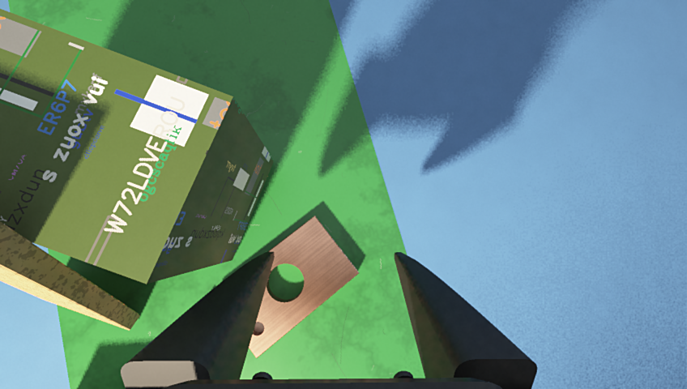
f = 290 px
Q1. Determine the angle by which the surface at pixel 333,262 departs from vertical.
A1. 90 deg.

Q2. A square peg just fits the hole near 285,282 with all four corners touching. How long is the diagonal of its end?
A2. 0.9 inches.

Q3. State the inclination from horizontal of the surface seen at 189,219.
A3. 90 deg.

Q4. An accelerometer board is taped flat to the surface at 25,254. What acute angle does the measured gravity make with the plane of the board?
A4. 0 deg.

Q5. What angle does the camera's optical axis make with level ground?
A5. 81 deg.

